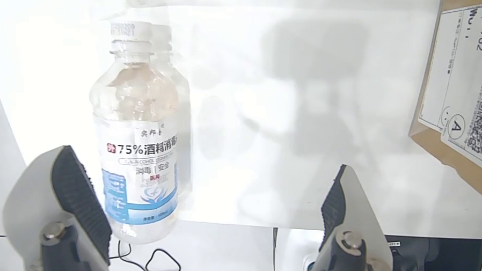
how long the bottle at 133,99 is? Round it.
7 in
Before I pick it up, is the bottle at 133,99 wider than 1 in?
Yes
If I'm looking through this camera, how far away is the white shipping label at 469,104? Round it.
5 in
